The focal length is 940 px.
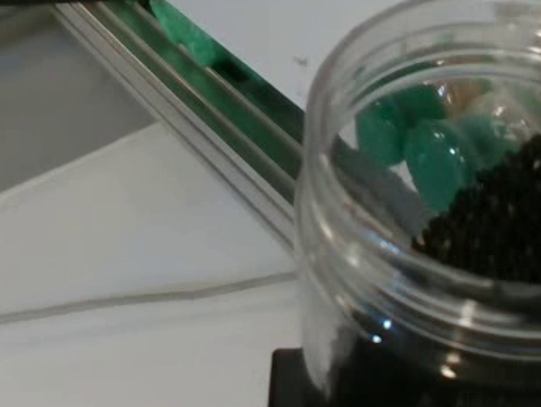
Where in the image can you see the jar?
[504,168]

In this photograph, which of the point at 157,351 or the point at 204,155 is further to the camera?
the point at 204,155

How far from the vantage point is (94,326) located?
2.518ft

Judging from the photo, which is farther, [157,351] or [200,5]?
[157,351]

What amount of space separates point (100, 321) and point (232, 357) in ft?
0.384

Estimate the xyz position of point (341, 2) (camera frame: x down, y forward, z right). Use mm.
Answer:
(-110, 521, 39)

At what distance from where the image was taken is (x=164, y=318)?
768 mm

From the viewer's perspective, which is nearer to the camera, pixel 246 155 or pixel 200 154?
pixel 246 155

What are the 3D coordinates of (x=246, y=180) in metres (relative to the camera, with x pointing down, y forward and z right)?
(-0.019, 0.797, -0.020)

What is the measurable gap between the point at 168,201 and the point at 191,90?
0.344ft

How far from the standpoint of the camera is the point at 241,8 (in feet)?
2.072

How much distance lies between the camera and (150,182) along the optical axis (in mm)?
889

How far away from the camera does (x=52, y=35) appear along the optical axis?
1085mm

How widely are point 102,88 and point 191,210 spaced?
0.222 meters

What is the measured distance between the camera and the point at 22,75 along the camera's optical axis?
1027mm

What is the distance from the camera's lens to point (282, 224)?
0.770 m

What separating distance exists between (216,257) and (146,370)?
12.5 cm

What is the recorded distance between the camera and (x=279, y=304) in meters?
0.770
